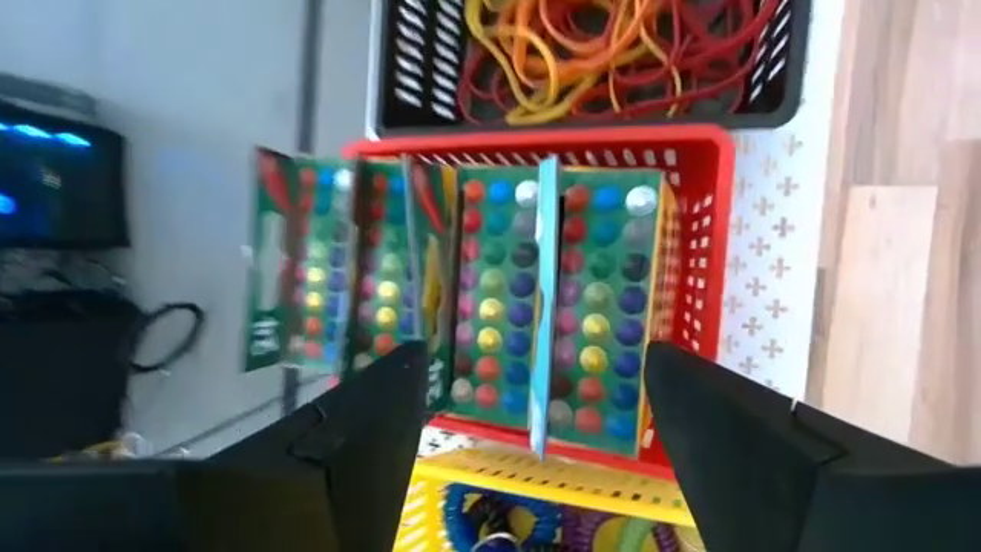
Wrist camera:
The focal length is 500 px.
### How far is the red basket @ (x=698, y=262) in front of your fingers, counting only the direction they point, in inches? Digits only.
2.3

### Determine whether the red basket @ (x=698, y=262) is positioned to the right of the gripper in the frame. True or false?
True

